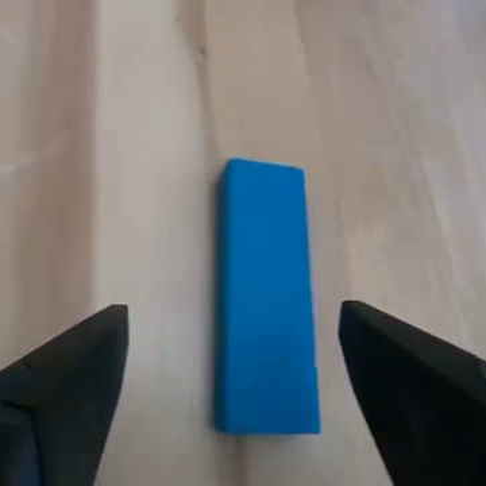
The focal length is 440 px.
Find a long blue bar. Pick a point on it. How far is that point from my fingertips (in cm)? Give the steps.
Where the fingertips would meet: pixel (240, 320), depth ~ 10.9 cm
Long blue bar: pixel (267, 297), depth ~ 14.5 cm
Forward = object depth - fingertip depth = 14.5 - 10.9 = 3.6 cm
Right of the fingertips ~ 1.2 cm
Down from the fingertips ~ -0.1 cm
Straight-line distance = sqrt(forward**2 + right**2 + down**2) = sqrt(3.6**2 + 1.2**2 + (-0.1)**2) = 3.8 cm
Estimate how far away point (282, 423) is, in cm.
13.1
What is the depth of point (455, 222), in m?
0.184
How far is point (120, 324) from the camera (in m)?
0.096
